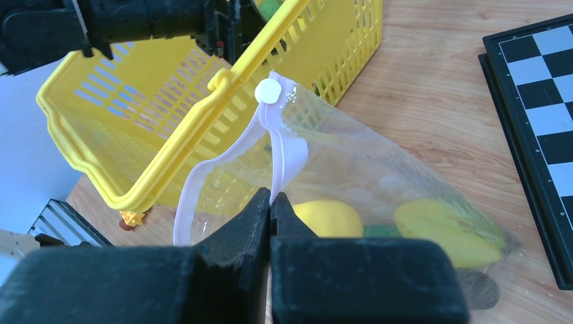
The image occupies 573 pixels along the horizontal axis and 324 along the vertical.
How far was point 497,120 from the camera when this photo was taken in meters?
0.381

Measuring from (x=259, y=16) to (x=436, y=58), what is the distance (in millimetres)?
295

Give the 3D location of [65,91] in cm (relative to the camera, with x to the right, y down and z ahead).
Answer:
(-32.5, -10.3, 42.7)

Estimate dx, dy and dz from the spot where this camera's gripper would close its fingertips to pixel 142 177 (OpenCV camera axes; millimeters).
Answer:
(-116, -4, 100)

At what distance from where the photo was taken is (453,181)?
374 millimetres

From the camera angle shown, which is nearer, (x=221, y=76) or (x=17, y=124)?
(x=221, y=76)

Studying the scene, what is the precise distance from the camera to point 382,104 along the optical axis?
458mm

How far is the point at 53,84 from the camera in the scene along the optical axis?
0.416 metres

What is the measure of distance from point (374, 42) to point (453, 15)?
13.9cm

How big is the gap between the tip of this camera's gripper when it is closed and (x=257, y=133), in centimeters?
5.6

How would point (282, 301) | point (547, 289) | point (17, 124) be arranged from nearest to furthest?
point (282, 301) → point (547, 289) → point (17, 124)

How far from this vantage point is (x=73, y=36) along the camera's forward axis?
25.7cm

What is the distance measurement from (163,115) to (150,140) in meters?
0.053

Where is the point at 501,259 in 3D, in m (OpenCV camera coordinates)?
(0.245, 0.111, 0.322)

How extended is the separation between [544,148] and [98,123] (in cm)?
58.4

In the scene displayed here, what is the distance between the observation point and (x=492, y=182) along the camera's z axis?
0.356m

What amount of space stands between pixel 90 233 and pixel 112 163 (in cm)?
40.7

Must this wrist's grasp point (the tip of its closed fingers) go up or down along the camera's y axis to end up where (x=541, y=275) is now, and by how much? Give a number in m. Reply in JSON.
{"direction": "down", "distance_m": 0.104}

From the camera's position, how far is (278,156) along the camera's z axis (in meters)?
0.162

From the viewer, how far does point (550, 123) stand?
32.3cm

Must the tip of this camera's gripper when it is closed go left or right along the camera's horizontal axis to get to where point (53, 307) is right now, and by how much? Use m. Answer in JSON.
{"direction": "left", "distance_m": 0.018}

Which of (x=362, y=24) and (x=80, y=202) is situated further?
(x=80, y=202)

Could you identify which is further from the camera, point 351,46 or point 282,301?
point 351,46

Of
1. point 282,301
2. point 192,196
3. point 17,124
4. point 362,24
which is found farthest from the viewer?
point 17,124

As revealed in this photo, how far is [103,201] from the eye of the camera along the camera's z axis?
639 millimetres

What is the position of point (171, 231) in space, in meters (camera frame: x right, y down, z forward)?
(-0.204, 0.129, 0.527)

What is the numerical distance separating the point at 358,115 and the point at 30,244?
53.5cm
